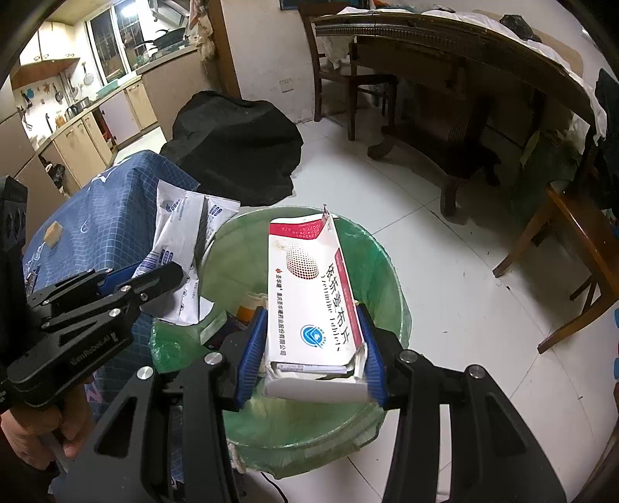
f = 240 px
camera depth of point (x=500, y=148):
1.014 metres
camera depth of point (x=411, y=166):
1.098 metres
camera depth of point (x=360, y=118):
1.512 metres
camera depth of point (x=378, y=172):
1.084 metres
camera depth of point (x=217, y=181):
0.975 metres
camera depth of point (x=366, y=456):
0.433 metres
